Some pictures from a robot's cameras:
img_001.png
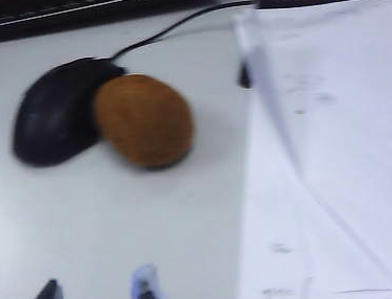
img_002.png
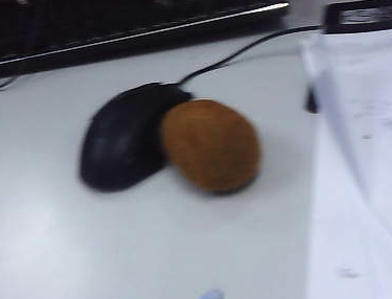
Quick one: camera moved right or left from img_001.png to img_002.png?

Left.

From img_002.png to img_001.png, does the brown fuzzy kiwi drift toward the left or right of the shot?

Left.

